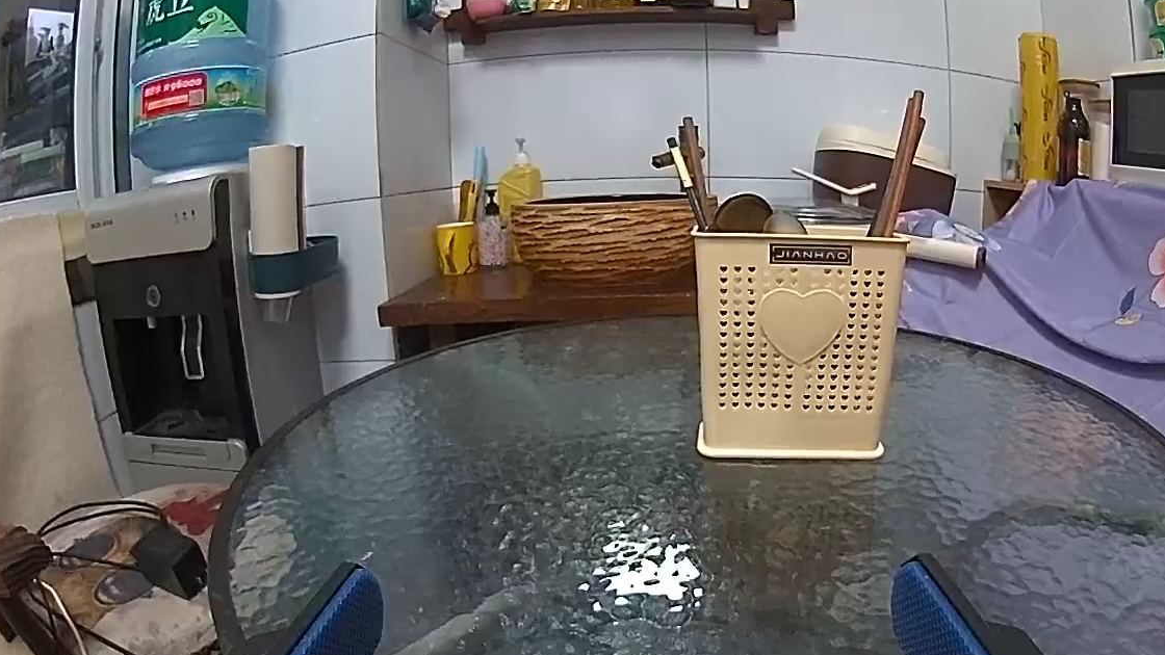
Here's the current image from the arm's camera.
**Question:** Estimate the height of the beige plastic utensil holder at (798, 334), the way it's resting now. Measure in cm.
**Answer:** 14.8 cm

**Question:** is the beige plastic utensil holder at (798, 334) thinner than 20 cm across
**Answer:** yes

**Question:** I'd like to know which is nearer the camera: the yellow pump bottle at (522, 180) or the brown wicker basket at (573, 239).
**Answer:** the brown wicker basket

